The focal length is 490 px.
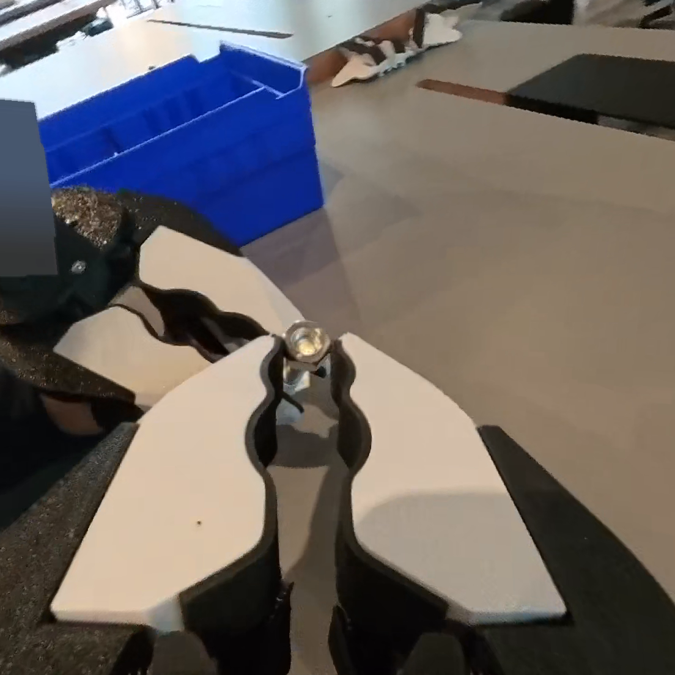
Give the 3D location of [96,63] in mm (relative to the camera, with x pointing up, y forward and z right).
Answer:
(603, 1132, -544)

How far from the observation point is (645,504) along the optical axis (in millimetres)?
188

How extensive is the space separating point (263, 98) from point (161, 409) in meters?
0.307

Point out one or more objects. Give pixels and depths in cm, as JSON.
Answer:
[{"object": "nut", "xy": [304, 343], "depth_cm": 14.5}]

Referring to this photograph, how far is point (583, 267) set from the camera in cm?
29.4

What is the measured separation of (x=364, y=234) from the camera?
0.379 m

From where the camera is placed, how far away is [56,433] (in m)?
0.255

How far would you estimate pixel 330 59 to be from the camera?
68.0cm

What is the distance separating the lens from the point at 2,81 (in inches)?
50.78

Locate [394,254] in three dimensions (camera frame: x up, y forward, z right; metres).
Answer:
(0.055, 0.349, 0.037)

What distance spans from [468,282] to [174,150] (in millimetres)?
212

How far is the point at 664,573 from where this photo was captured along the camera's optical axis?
16.9cm

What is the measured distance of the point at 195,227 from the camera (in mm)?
201
